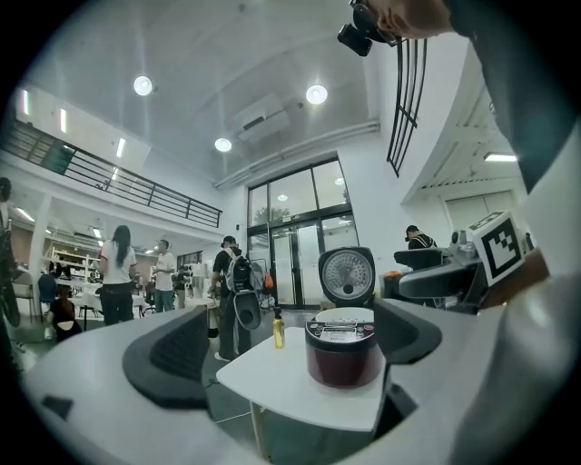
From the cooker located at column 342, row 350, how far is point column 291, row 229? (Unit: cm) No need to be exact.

390

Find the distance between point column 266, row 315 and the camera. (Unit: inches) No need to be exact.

128

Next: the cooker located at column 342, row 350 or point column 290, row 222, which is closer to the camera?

cooker located at column 342, row 350

